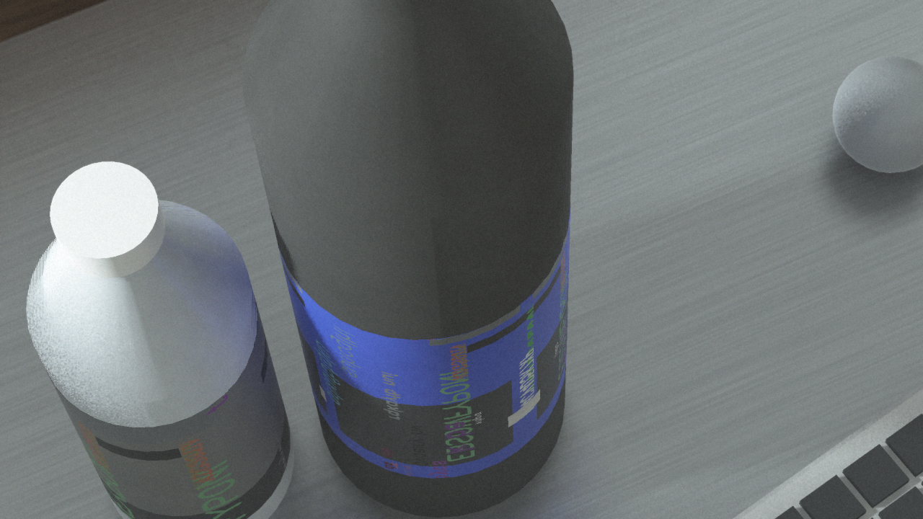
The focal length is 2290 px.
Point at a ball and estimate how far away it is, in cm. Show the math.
Location: (882, 114)
Opposite edges: (877, 58), (877, 171)
Size in the image = 171 − 58 = 113 px
Actual size ≈ 4.1 cm
Distance = focal length × actual size ÷ size in the image = 2290 × 4.1 ÷ 113 = 83.1 cm
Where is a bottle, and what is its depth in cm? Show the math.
Location: (159, 352)
Opposite edges: (49, 376), (260, 319)
Size in the image = √((260 − 49)² + (376 − 319)²) = 219 px
Actual size ≈ 6.6 cm
Distance = focal length × actual size ÷ size in the image = 2290 × 6.6 ÷ 219 = 69.0 cm
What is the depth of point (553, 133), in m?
0.597
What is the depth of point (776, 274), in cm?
83.5
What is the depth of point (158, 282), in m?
0.652
